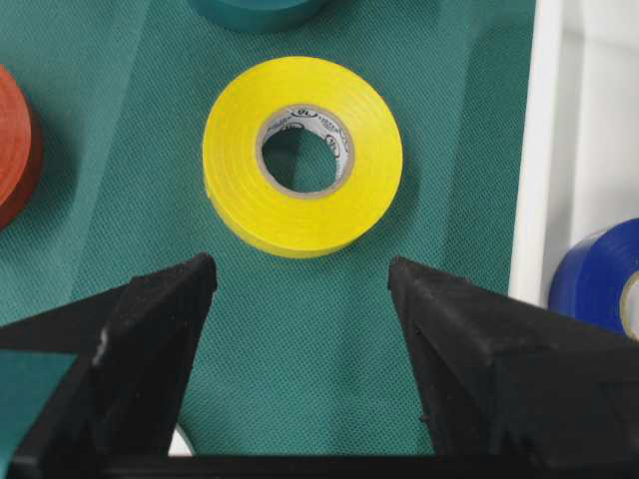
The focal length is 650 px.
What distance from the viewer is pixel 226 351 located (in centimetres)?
23.6

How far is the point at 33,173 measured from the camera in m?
0.228

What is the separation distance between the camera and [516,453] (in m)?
0.085

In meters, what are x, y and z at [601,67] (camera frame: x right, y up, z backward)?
(0.125, 0.079, -0.283)

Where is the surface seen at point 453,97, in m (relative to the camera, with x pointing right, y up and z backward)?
(0.057, 0.063, -0.270)

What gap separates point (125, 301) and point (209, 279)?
0.038 meters

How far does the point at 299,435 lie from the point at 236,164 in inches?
3.94

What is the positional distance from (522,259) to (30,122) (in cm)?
17.4

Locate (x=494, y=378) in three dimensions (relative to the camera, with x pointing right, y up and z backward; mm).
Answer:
(25, -18, -91)

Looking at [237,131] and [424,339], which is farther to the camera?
[237,131]

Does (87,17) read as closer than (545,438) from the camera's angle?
No

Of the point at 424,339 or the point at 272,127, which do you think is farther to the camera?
the point at 272,127

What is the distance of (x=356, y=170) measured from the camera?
0.237 meters

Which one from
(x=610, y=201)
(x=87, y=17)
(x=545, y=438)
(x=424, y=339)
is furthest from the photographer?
(x=610, y=201)

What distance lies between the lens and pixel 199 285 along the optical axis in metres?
0.140

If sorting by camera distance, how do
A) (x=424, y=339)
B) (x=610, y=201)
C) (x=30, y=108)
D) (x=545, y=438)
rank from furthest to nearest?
(x=610, y=201)
(x=30, y=108)
(x=424, y=339)
(x=545, y=438)

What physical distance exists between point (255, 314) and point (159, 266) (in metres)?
0.039

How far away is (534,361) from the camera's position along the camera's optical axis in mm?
86

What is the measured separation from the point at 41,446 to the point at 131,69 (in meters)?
0.200

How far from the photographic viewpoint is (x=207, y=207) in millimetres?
245

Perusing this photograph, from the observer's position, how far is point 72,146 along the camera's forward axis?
0.789 feet

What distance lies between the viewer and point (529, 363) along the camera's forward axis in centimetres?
8.6
